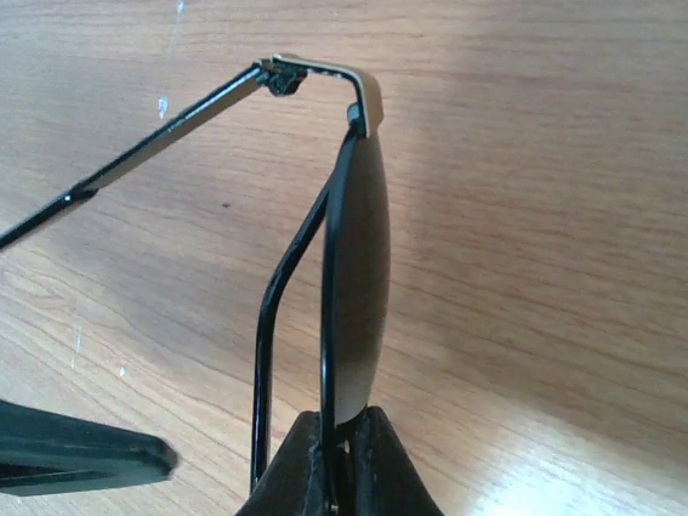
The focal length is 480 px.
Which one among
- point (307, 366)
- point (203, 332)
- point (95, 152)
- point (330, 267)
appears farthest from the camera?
point (95, 152)

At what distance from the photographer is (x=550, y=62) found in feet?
0.333

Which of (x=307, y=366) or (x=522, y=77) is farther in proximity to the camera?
(x=307, y=366)

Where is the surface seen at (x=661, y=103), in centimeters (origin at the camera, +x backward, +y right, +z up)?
(-9.1, 6.0, 2.9)

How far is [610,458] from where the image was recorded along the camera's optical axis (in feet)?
0.321

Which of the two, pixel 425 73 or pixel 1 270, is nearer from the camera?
pixel 425 73

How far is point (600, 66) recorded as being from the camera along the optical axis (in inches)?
3.80

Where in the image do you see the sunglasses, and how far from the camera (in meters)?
(358, 255), 0.085 meters

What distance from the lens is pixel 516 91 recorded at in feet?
0.346

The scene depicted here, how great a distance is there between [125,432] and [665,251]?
0.118 m

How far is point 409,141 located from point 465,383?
6.1 centimetres

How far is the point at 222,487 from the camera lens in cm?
16.3

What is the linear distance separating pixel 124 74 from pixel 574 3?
0.161 m

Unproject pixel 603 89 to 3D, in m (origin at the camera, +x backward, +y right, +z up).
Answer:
(-0.096, 0.052, 0.034)

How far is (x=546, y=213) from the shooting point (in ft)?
0.338

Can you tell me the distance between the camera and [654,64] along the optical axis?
0.092 meters

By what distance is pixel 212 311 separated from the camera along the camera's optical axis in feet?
0.531

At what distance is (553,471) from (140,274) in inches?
6.11
